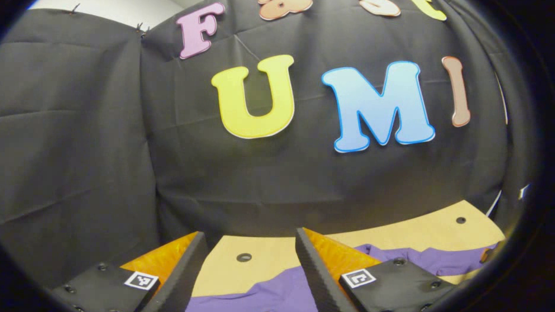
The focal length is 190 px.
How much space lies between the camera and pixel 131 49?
825mm

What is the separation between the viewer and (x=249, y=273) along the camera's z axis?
55.2cm

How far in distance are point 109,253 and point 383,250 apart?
1.227 meters

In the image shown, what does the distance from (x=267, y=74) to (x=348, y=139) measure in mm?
458

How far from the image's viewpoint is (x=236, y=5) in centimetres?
73.6

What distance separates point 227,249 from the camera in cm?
70.8

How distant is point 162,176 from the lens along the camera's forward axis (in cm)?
96.3

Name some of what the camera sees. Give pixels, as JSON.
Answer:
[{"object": "table", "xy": [406, 231]}]

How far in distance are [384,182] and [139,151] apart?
1288 millimetres

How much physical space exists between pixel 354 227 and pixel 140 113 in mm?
1398

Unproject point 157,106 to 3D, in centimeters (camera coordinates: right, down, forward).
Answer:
(-68.8, -32.6, 90.3)

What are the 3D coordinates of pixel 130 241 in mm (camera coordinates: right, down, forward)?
(-770, 553, 697)

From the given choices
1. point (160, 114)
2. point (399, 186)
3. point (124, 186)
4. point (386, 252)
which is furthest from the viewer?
point (160, 114)

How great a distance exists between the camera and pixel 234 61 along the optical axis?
785 mm

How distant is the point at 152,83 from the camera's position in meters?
0.887

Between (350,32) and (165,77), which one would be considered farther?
(165,77)

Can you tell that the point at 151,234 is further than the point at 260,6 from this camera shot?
Yes

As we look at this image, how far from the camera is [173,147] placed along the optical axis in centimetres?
91.6
